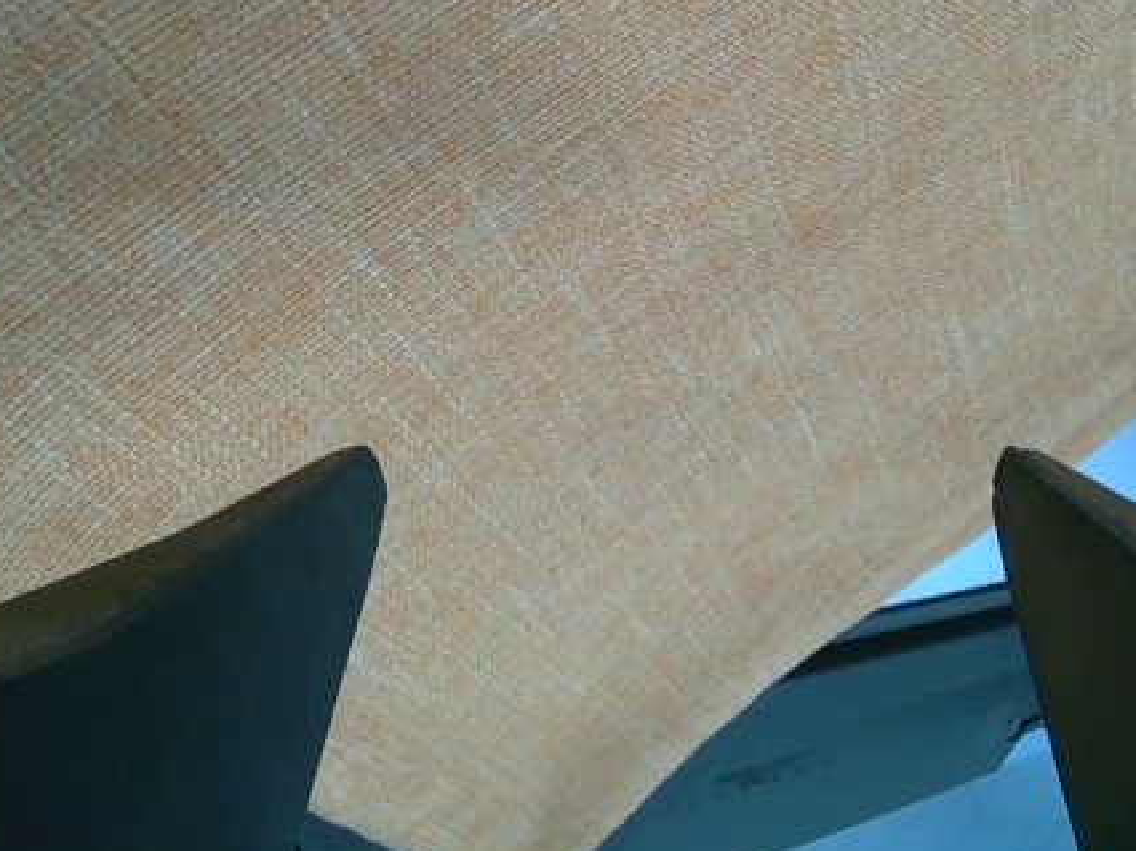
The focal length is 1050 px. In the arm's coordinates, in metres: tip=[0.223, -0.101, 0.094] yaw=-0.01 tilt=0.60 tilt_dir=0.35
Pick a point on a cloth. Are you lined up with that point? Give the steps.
Cloth: at (692, 121)
Going straight down, the gripper lands at: (472, 227)
Gap right in the image: about 0.049 m
Gap up in the image: about 0.009 m
Image right, in the arm's axes = (cos(yaw), sin(yaw)) = (cos(-0.01), sin(-0.01)) = (1.000, -0.010)
Image up, in the arm's axes = (-sin(yaw), cos(yaw)) = (0.010, 1.000)
Move = gap right * image right + gap up * image up = 0.049 * (1.000, -0.010) + 0.009 * (0.010, 1.000) = (0.049, 0.009) m
Goal = tip + move = (0.223, -0.101) + (0.049, 0.009) = (0.272, -0.092) m
Distance to move = sqrt(0.049^2 + 0.009^2) = 0.050 m
Lined up (within 0.02 m)? 0.050 >= 0.02, so no
